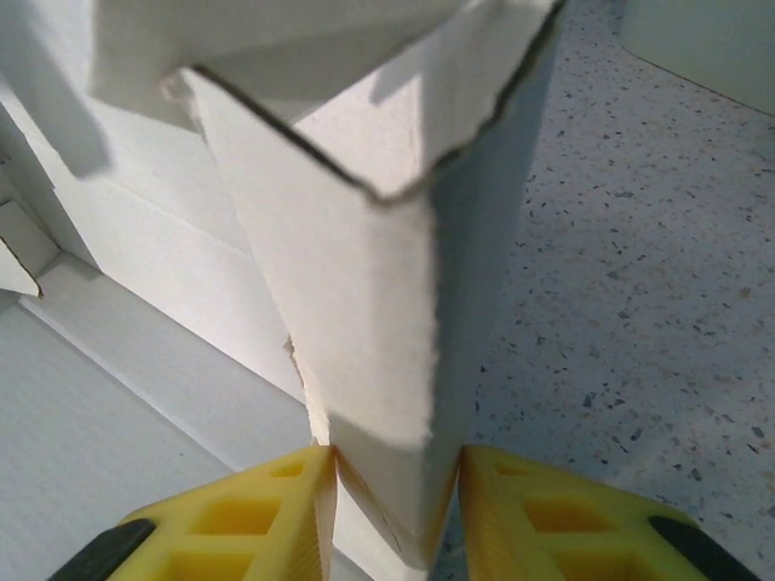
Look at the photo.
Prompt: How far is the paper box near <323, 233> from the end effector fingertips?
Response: 61 mm

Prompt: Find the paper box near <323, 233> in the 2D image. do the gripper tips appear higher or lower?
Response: lower

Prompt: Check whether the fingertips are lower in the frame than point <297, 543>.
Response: no

